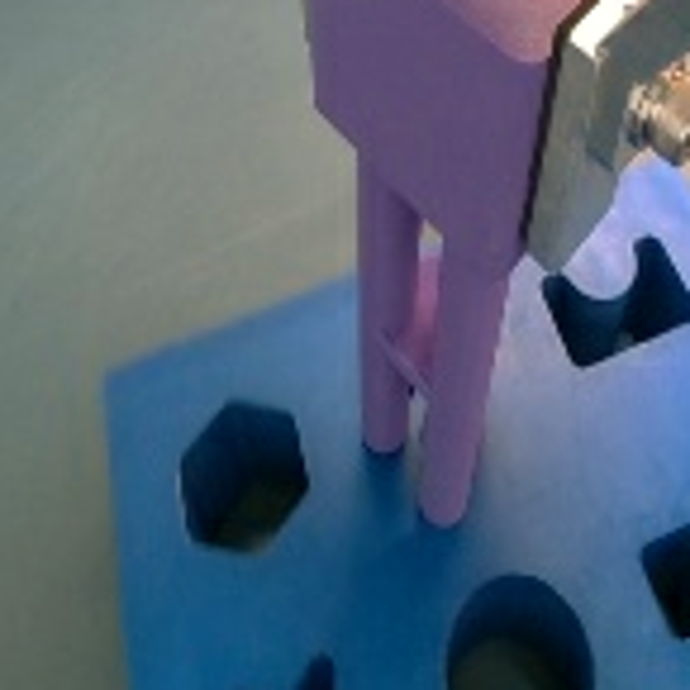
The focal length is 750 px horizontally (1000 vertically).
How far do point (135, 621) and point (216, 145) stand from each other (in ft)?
0.655

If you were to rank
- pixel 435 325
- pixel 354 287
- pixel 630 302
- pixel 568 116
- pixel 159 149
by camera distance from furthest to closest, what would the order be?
pixel 159 149 > pixel 630 302 > pixel 354 287 > pixel 435 325 > pixel 568 116

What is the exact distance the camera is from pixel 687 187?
0.279m

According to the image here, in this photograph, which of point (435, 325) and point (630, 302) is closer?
point (435, 325)

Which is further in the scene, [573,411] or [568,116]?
[573,411]

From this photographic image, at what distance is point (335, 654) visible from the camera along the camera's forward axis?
0.724 feet

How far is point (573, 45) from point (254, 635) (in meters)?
0.161

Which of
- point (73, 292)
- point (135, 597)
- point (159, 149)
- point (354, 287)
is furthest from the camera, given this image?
point (159, 149)

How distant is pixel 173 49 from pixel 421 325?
0.894 feet

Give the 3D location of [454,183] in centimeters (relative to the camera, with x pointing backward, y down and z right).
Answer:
(-14.5, -2.4, 2.2)

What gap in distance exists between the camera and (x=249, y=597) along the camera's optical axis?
9.05 inches

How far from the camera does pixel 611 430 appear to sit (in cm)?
24.1

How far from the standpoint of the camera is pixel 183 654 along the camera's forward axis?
0.225 m

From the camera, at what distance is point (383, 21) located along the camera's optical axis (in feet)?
0.448

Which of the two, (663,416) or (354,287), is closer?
(663,416)

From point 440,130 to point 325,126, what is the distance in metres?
0.243

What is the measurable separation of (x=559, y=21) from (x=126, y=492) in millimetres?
182

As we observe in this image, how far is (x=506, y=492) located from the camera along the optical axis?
0.773 feet

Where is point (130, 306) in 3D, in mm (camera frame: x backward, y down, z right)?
(-340, -13, -95)

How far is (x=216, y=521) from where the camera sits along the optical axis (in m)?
0.279

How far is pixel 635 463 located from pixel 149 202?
0.790 ft

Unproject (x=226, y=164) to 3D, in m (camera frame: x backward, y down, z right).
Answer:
(-0.371, -0.068, -0.058)

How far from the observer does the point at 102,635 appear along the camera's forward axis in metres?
0.281
